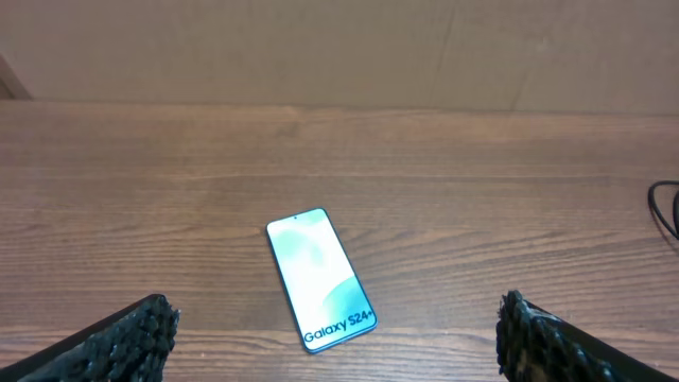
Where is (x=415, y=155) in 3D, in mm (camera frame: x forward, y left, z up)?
(513, -111, 54)

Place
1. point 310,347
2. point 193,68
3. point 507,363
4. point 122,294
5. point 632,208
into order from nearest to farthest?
point 507,363 < point 310,347 < point 122,294 < point 632,208 < point 193,68

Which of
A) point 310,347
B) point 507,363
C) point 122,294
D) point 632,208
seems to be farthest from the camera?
point 632,208

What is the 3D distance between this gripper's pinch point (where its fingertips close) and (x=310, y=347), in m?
0.25

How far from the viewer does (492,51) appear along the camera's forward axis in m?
0.52

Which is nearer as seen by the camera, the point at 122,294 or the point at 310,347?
the point at 310,347

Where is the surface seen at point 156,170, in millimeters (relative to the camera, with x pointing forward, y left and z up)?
(475, 255, 30)

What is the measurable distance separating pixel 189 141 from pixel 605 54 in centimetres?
65.3

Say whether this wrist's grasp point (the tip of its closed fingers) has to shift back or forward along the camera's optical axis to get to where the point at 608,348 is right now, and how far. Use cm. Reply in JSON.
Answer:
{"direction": "back", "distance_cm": 3.0}

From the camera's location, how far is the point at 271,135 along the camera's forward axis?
532mm

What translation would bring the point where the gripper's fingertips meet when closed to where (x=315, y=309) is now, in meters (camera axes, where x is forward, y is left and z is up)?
(0.246, 0.024, -0.083)

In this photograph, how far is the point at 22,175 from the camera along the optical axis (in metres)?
0.46

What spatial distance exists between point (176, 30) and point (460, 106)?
464 mm

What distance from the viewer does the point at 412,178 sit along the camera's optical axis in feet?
1.57

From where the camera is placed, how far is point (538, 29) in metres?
0.50

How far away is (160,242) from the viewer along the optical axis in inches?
15.63

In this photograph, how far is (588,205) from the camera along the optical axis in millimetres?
458

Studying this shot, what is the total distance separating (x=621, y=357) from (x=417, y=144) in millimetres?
481

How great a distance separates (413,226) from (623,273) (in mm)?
242

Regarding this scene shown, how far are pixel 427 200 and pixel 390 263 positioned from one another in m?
0.11

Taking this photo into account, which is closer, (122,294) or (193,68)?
(122,294)

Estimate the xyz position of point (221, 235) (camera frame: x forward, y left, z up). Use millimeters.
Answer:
(407, 141, -51)

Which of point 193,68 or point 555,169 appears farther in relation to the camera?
point 193,68

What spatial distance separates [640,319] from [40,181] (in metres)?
0.73

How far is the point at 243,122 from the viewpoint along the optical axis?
1.813 ft

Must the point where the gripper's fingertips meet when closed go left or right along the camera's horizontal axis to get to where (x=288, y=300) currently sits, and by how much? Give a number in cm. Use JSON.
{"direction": "left", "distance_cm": 5.3}

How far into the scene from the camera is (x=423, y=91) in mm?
572
